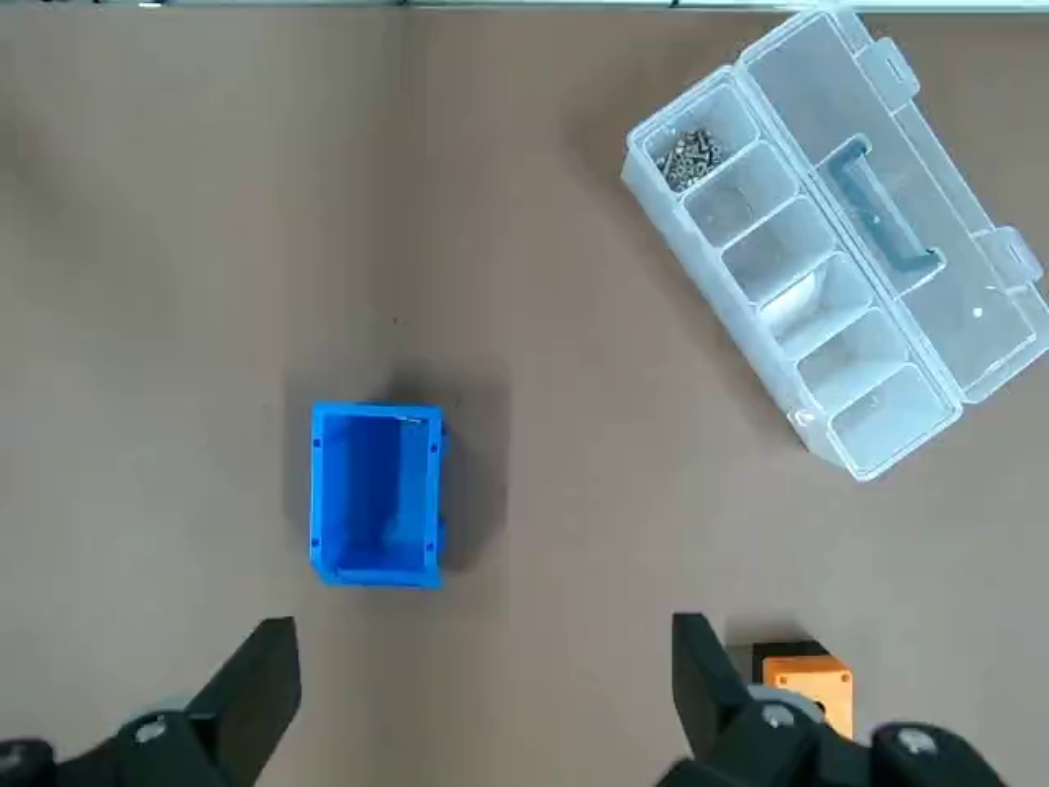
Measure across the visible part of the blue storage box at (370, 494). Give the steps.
Real span ≈ 11.1 cm
Edges: (312, 493), (438, 496)
Span in pixels = √((438 - 312)² + (496 - 493)²) = 126 px
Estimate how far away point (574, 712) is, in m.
0.65
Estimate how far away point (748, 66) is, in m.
0.54
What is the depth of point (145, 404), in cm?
62.9
